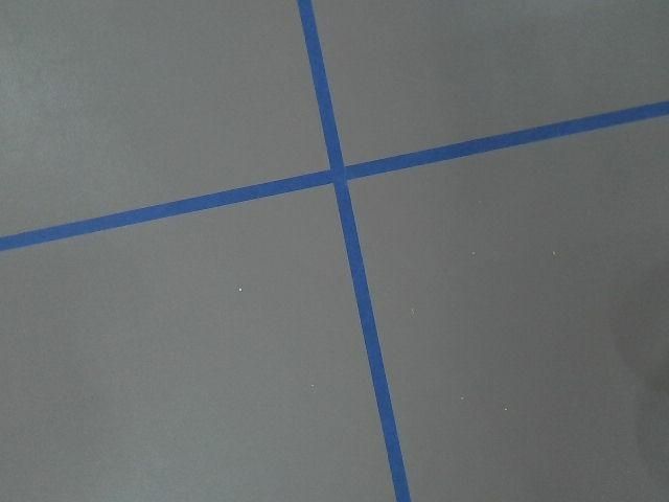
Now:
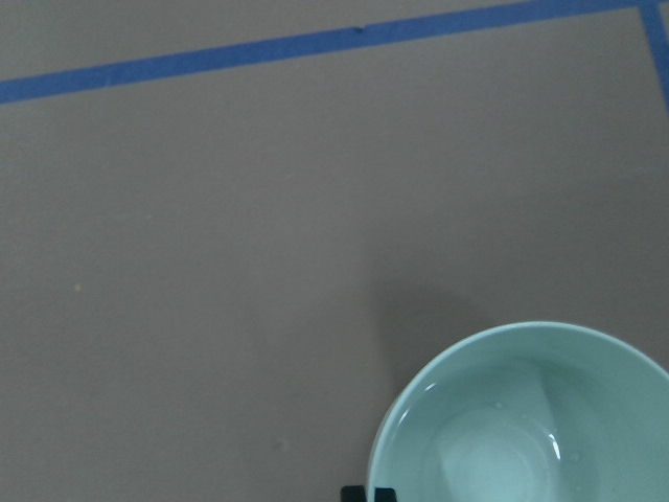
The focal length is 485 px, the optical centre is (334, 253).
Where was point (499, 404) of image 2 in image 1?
out of view
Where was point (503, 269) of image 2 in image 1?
out of view
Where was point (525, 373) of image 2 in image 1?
out of view
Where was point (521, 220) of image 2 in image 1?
out of view
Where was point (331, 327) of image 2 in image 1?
out of view
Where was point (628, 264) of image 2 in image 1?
out of view
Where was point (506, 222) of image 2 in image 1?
out of view
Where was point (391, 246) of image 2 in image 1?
out of view
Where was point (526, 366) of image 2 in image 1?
out of view
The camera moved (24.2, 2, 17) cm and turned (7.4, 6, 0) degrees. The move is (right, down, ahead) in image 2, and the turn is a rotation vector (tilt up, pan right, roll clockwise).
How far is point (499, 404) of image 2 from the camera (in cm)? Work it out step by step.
Match in image 1: out of view, so can't triangulate
Depth ~ 19.8 cm
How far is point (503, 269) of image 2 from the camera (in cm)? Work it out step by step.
Match in image 1: out of view, so can't triangulate
Depth ~ 20.7 cm
